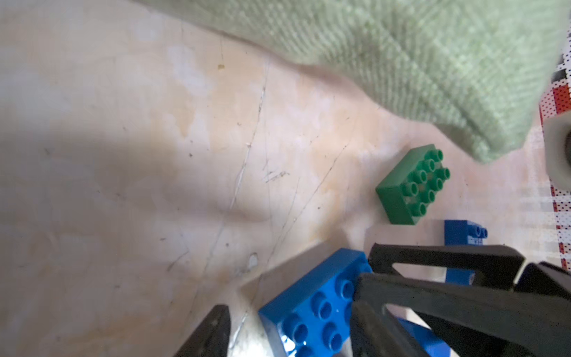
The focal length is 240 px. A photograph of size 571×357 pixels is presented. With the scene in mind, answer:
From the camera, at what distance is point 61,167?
87 mm

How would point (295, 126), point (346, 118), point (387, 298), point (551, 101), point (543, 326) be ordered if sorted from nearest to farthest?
point (543, 326) → point (387, 298) → point (295, 126) → point (346, 118) → point (551, 101)

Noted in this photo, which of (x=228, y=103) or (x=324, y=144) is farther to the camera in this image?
(x=324, y=144)

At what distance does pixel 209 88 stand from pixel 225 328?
10.1 cm

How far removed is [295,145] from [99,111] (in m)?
0.093

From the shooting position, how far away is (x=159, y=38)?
4.30 inches

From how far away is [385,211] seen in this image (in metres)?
0.180

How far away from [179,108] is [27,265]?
0.246 feet

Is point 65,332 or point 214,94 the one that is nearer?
point 65,332

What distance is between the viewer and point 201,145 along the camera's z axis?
0.372 feet

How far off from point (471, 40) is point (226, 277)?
0.117 meters

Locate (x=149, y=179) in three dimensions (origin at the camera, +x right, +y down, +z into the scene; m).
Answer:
(-0.057, 0.001, 0.101)

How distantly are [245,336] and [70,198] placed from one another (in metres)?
0.092

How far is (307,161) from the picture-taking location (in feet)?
0.476

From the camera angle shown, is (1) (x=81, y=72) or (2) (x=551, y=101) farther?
(2) (x=551, y=101)

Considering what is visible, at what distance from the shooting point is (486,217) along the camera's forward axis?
0.277 metres

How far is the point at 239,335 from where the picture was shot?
0.371 feet

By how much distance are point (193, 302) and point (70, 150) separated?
74mm

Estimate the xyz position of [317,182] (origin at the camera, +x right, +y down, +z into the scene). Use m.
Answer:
(0.020, 0.002, 0.147)

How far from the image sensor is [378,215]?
0.574 ft

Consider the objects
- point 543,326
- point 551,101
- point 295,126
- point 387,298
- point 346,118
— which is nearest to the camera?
point 543,326

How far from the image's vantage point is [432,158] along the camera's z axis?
189 mm

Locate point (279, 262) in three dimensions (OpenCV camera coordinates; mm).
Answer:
(-3, 43, 128)
